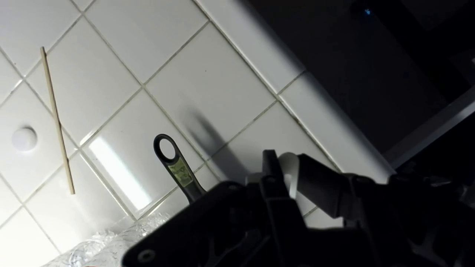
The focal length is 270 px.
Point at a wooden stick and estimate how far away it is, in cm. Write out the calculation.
Location: (42, 49)
Endpoints: (41, 46), (72, 194)
Apparent span = √((72 - 41)² + (194 - 46)²) = 151 px
True span ≈ 18.4 cm
Distance from the camera = focal length · true span / apparent span = 270 · 18.4 / 151 = 32.9 cm
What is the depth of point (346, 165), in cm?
27.4
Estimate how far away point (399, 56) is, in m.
1.055
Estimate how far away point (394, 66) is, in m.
1.064
